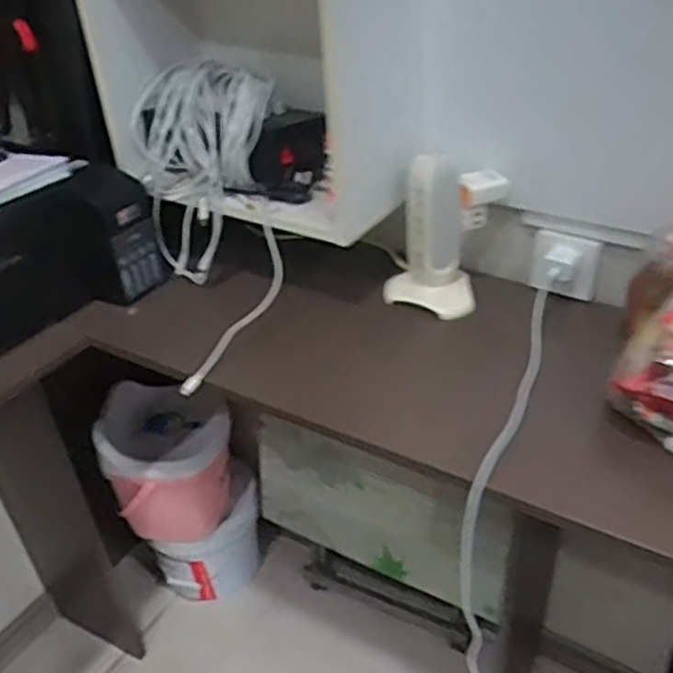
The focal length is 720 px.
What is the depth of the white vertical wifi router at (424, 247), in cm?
98.1
